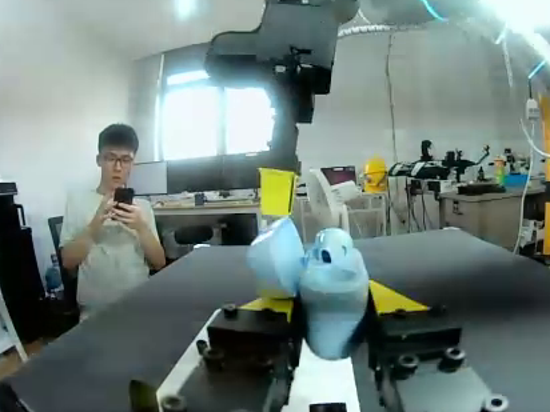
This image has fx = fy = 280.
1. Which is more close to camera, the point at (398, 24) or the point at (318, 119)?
The point at (398, 24).
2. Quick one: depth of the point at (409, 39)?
236.3 cm.
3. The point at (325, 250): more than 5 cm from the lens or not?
Yes.
